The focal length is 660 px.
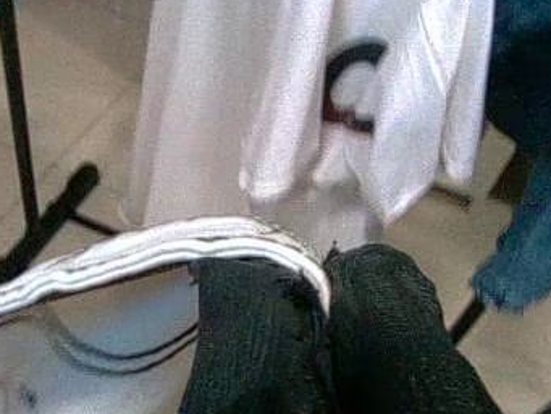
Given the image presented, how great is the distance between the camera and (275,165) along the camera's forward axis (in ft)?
1.915

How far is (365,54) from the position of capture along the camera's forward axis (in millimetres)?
569

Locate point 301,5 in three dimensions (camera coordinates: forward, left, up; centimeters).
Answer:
(50.7, -2.0, 15.8)

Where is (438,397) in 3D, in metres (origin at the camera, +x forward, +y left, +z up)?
(0.063, -0.016, -0.018)

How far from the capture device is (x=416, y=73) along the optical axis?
0.503m

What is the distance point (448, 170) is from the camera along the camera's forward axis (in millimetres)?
542

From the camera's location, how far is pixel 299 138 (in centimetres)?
57.5

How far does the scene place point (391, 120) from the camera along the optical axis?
525 mm

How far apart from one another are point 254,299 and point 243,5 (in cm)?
59.0

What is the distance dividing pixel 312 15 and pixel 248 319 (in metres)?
0.466

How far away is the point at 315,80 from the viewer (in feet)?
1.784

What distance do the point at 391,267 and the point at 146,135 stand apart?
2.790ft

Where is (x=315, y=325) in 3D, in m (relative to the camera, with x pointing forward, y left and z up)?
(0.072, -0.004, -0.013)

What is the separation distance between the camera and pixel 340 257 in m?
0.086

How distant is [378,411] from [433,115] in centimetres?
47.3

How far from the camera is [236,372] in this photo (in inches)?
2.53

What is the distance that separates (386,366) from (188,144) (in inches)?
29.30
